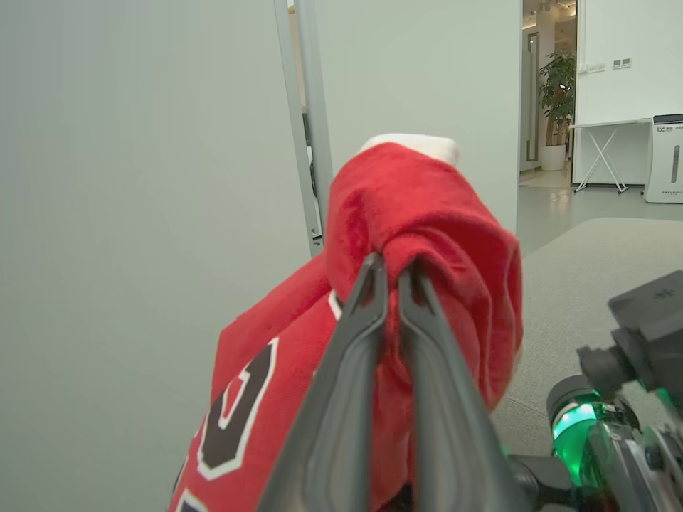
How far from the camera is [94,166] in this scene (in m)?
0.49

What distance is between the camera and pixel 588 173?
116.07 inches

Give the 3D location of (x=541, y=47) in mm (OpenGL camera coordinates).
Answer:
(2358, 2478, -3764)

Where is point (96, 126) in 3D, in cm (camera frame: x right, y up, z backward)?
(-32.0, 17.1, -47.9)

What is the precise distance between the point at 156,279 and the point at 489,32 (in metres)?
1.11

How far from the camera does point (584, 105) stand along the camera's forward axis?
2741 millimetres

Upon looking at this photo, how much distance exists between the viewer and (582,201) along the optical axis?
273.4 cm

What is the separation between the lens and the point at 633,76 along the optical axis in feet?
7.81

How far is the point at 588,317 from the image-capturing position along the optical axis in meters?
0.49

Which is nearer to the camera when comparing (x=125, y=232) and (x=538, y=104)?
(x=125, y=232)

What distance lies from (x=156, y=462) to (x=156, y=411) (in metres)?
0.09

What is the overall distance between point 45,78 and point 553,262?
0.91 metres

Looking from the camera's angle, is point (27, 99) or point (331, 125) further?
point (331, 125)

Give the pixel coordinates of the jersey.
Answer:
(424, 212)

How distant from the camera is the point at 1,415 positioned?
0.46 m

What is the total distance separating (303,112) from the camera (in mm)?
684

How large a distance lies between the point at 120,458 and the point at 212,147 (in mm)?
501

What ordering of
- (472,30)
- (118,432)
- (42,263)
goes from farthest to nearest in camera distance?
(472,30) → (118,432) → (42,263)
